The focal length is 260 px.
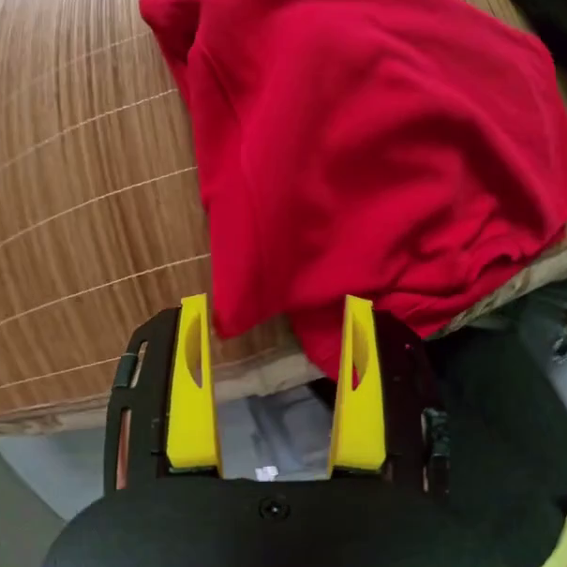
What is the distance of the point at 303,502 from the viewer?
0.143 feet

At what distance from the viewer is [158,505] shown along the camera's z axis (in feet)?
0.13

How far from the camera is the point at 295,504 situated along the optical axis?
0.141 ft

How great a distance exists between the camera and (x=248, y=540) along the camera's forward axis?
0.04m

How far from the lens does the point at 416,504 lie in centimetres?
4.2

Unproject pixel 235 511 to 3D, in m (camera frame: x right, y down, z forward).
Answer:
(-0.010, 0.046, 0.041)

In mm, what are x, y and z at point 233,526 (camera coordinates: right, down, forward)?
(-10, 48, 38)

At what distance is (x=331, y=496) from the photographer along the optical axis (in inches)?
1.76

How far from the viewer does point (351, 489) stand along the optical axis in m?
0.05

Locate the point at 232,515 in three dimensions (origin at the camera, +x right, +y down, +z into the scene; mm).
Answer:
(-10, 47, 40)

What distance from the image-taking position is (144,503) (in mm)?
40

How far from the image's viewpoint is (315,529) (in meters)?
0.04
